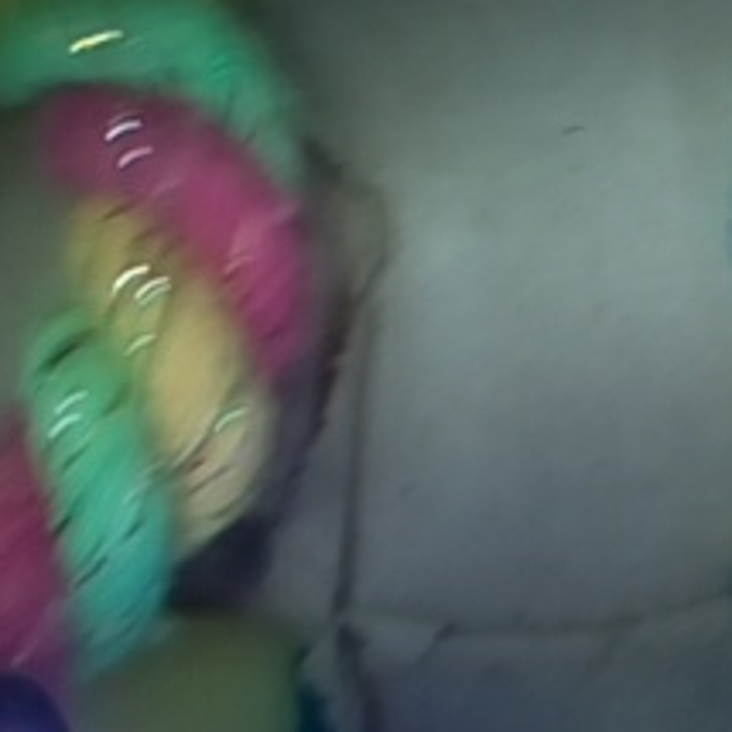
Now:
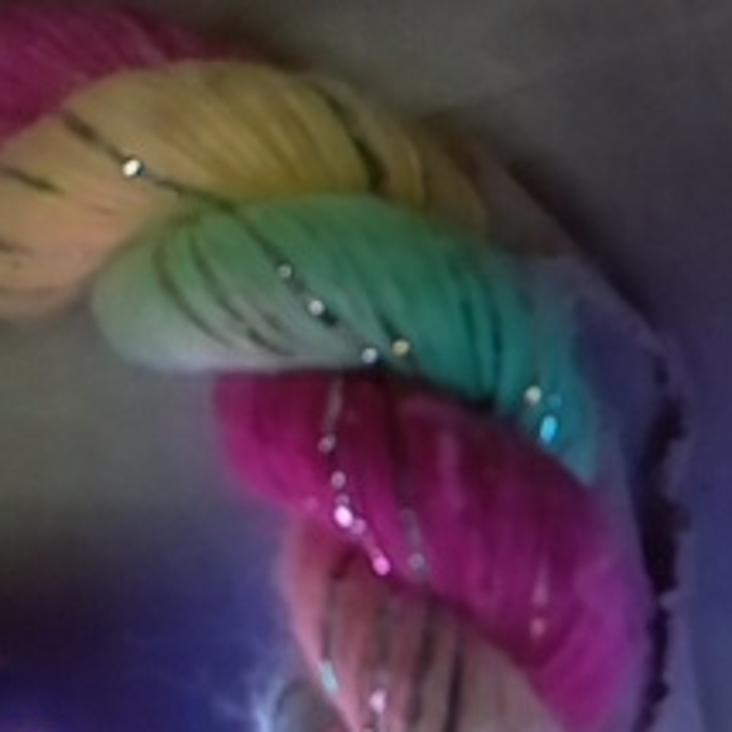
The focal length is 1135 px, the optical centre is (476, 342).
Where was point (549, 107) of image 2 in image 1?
[321, 21]
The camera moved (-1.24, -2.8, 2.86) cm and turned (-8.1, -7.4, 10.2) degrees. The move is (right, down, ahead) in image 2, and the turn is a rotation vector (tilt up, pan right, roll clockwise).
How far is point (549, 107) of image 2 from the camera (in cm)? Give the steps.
Match in image 1: (321, 21)
Lens distortion: small
Without the rotation = (321, 21) rotated by (8.1, 7.4, -10.2) degrees = (393, -133)
Parallax in y = -133 − 107 = -240 px
Pixels from centre = -133 − 342 = -475 px
Depth = (focal length × move down − pixels from centre × move ahead) / parallax = (1135 × (-2.8) − (-475) × 2.86) / (-240) = (-3178 − (-1358.5)) / (-240) = -1819.5 / (-240) = 7.6 cm
